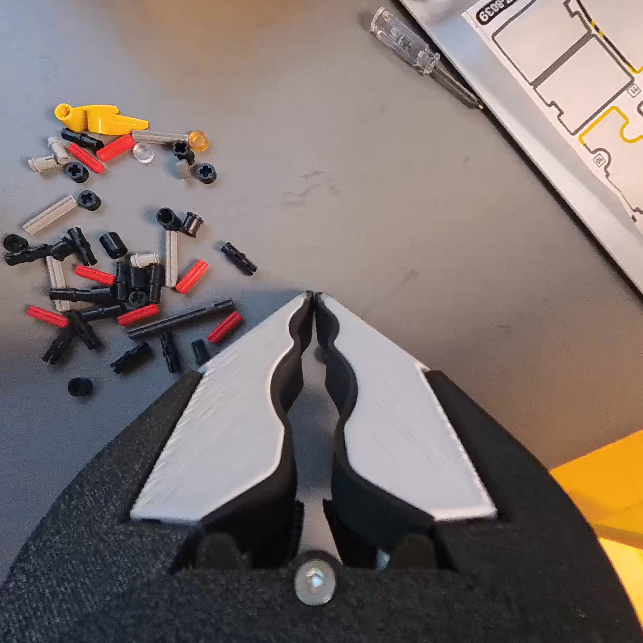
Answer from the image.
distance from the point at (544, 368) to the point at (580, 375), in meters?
0.015 m
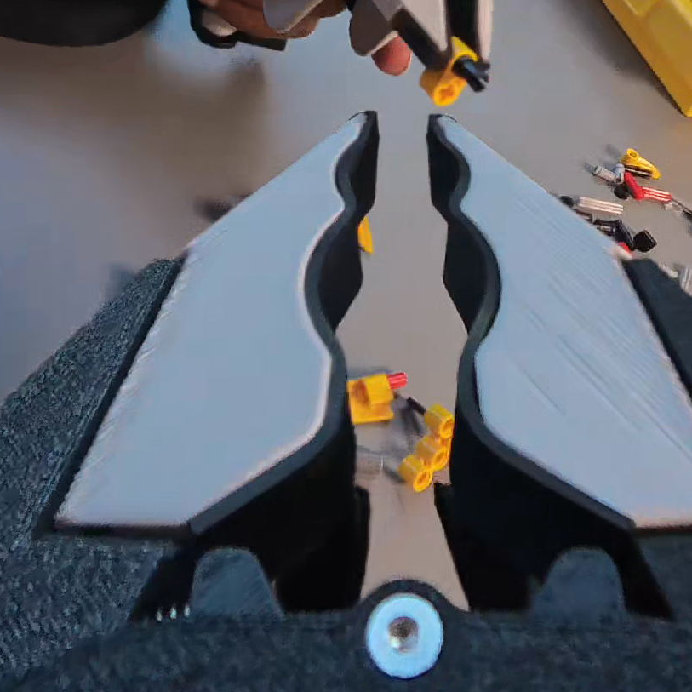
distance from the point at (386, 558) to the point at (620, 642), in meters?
0.166 m
